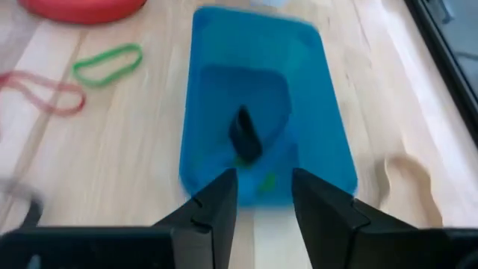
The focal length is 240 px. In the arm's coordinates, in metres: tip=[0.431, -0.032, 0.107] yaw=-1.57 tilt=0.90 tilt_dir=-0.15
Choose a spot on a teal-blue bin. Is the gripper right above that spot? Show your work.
Teal-blue bin: at (259, 69)
Where the gripper would land: (227, 224)
Gap right in the picture ~ 0.032 m
Gap up in the picture ~ 0.178 m
Picture right, in the arm's axes = (cos(yaw), sin(yaw)) = (cos(-1.57), sin(-1.57)) = (0.001, -1.000)
Picture up, in the arm's axes = (-sin(yaw), cos(yaw)) = (1.000, 0.001)
Move = gap right * picture right + gap up * picture up = 0.032 * (0.001, -1.000) + 0.178 * (1.000, 0.001) = (0.178, -0.032) m
Goal = tip + move = (0.431, -0.032) + (0.178, -0.032) = (0.609, -0.064) m
Distance to move = sqrt(0.178**2 + (-0.032)**2) = 0.181 m
Lined up (within 0.02 m)? 0.181 >= 0.02, so no
